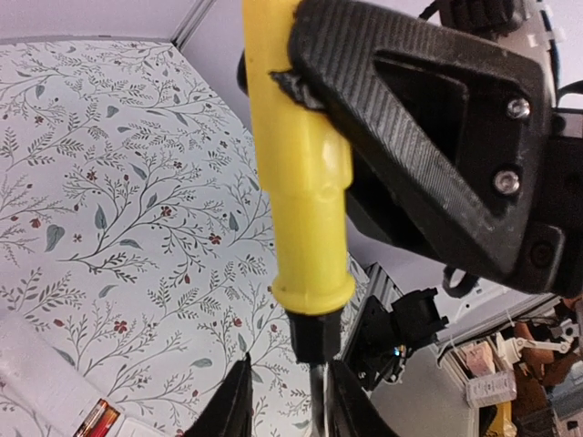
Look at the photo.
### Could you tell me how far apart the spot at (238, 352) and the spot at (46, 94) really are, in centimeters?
43.0 cm.

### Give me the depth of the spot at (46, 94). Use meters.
0.319 m.

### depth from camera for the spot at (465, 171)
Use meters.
0.073 m.

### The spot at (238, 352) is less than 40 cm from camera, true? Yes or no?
Yes.

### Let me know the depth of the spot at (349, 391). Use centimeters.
7.2 cm.

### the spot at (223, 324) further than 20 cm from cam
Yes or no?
Yes.

